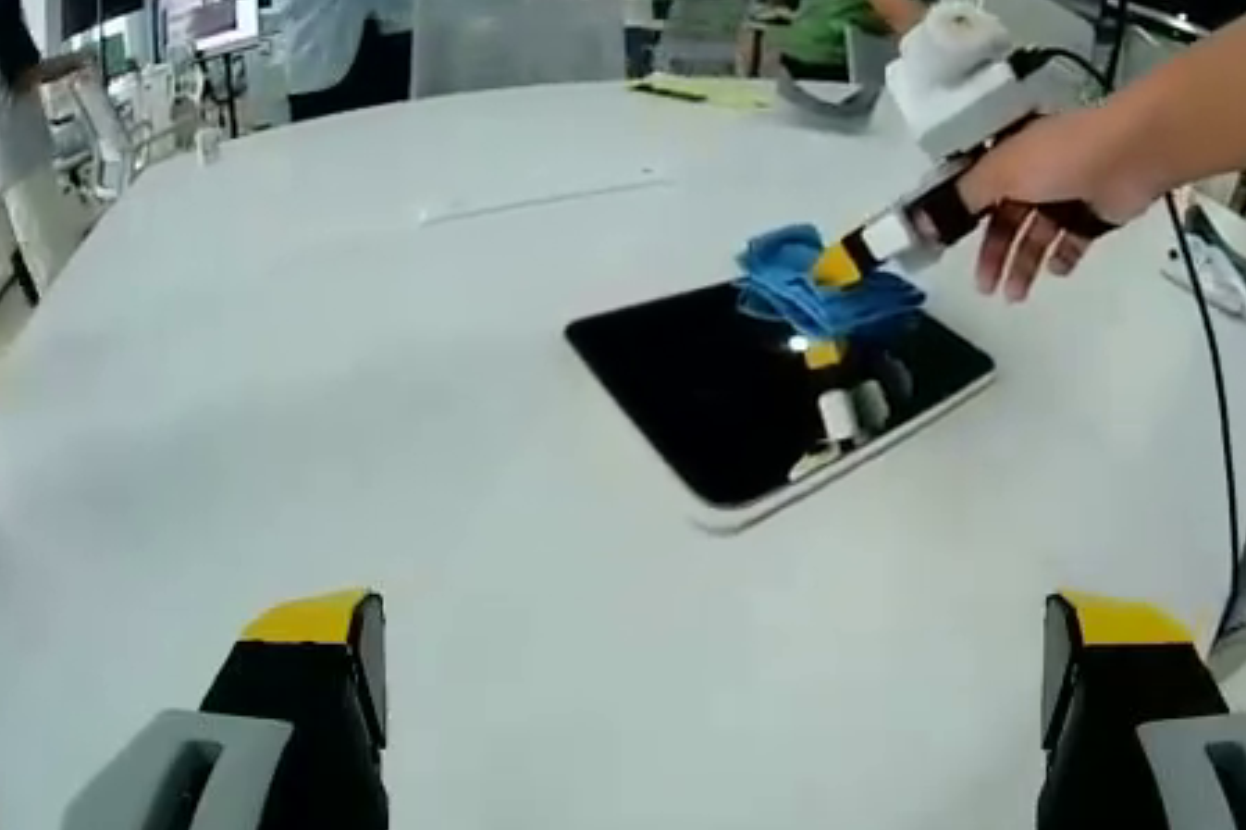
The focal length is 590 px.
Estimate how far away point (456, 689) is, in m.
0.161
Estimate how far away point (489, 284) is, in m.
0.380
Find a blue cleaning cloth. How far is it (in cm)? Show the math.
Position in the image: (778, 290)
Edge pixels: (739, 255), (906, 317)
Size in pixels = √((906 - 739)² + (317 - 255)²) = 178 px
Actual size ≈ 12.0 cm
Depth = focal length × actual size / size in pixels = 590 × 12.0 / 178 = 39.8 cm
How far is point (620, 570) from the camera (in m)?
0.212
